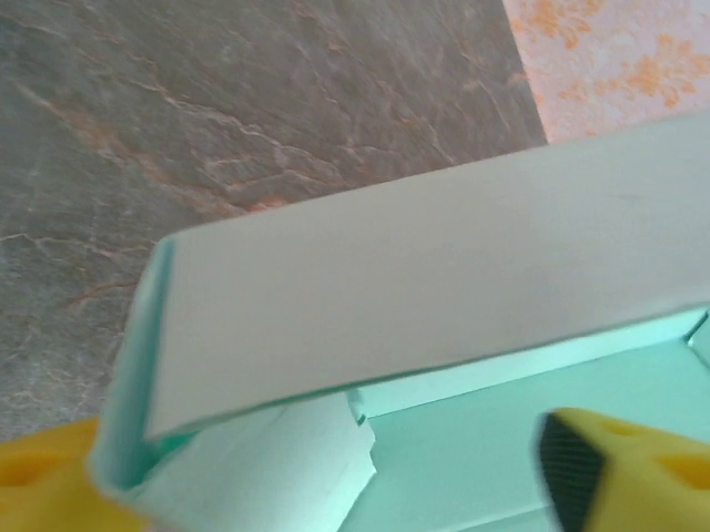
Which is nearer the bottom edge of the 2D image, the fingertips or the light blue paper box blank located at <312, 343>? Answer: the fingertips
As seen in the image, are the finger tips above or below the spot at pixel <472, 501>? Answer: above
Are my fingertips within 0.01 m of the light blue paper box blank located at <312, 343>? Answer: nope
